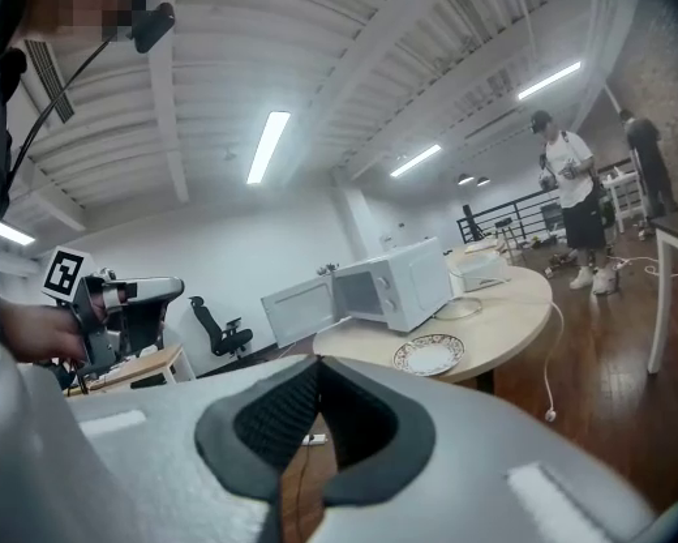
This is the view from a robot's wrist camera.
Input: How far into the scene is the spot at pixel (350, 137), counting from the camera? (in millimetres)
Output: 2854
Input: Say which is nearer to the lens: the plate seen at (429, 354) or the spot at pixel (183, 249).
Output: plate seen at (429, 354)
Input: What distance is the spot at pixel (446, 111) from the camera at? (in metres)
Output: 2.668
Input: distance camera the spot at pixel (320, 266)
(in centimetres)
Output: 354.3
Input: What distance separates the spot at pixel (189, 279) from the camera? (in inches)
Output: 96.5
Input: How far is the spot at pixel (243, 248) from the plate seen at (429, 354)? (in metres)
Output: 3.054
